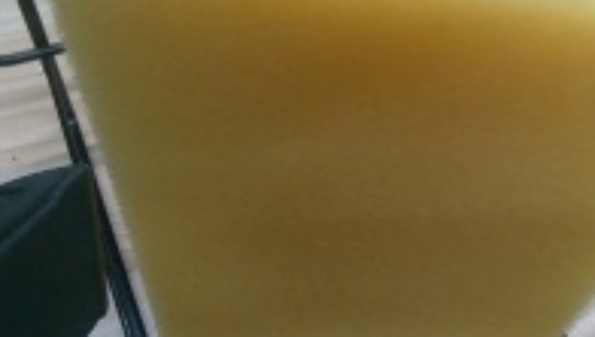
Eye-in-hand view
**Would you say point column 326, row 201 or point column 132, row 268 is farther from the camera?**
point column 132, row 268

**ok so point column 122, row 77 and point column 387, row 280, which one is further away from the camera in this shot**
point column 387, row 280

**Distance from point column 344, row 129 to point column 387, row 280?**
about 3.3 centimeters

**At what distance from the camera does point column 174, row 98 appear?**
about 7.0 centimeters

